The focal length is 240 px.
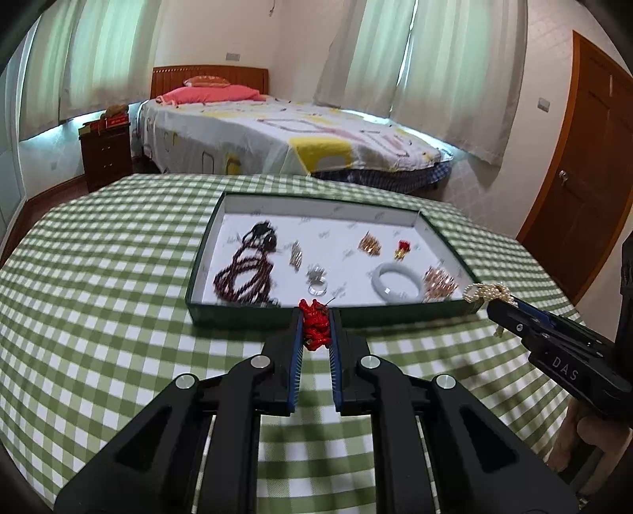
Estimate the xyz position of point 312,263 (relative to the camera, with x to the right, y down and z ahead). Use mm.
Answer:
(-5, 9, 291)

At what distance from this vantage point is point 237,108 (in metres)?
1.151

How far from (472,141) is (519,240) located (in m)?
0.777

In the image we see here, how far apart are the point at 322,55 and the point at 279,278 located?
8.181 feet

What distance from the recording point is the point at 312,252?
0.307m

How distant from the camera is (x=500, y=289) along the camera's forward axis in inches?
6.76

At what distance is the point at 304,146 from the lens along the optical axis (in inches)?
21.33

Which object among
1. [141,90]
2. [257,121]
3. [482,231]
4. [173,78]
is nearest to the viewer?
[482,231]

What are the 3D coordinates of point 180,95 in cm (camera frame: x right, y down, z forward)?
(-109.6, -127.8, 141.3)

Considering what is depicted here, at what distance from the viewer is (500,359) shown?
0.208 metres

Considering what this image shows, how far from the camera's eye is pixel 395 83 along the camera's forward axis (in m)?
1.471

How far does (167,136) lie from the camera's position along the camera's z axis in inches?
39.61

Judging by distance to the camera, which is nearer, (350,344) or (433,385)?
(433,385)

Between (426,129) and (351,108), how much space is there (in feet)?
2.186

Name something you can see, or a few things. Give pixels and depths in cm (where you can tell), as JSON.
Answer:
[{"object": "green-checked tablecloth", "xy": [119, 324], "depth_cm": 16.8}, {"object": "pearls", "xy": [488, 292], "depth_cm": 16.9}, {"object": "tray", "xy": [245, 318], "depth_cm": 19.0}, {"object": "ring", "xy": [317, 283]}, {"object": "bed", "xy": [285, 137], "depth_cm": 53.6}]

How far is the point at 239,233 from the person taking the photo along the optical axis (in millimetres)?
311

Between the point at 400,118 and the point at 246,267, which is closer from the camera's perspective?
the point at 246,267
